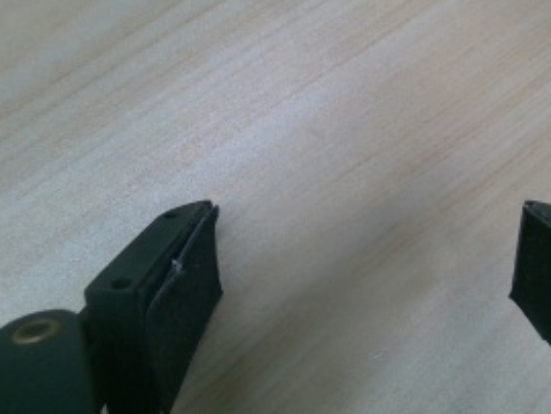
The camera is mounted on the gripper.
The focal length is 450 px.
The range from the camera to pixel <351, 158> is 118 mm.
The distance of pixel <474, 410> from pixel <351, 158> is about 74 mm.
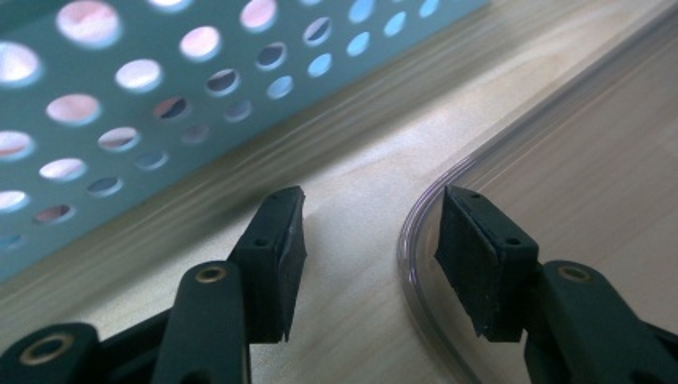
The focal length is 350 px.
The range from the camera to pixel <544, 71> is 138 mm.
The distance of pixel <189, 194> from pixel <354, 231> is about 60 mm.
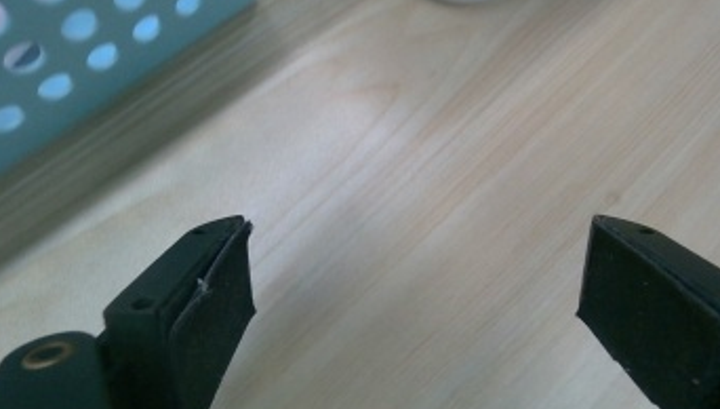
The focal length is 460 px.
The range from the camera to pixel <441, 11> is 183 mm.
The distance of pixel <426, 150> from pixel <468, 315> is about 60 mm.
